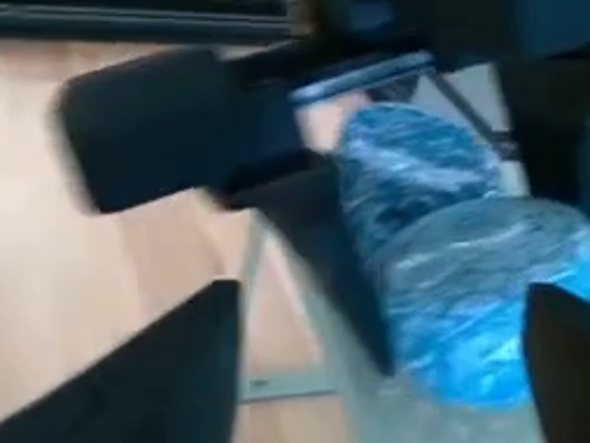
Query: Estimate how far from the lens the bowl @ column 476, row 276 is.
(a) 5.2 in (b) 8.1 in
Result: (b) 8.1 in
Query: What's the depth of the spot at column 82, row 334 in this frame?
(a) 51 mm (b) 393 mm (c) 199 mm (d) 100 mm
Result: (b) 393 mm
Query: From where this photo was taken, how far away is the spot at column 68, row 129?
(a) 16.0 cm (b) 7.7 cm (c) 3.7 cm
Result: (a) 16.0 cm
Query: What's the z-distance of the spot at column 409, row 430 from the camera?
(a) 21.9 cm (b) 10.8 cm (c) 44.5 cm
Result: (a) 21.9 cm
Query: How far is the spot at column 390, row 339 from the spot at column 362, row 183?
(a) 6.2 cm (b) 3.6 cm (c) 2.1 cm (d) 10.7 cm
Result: (a) 6.2 cm
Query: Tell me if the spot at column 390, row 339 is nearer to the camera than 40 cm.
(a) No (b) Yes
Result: (b) Yes
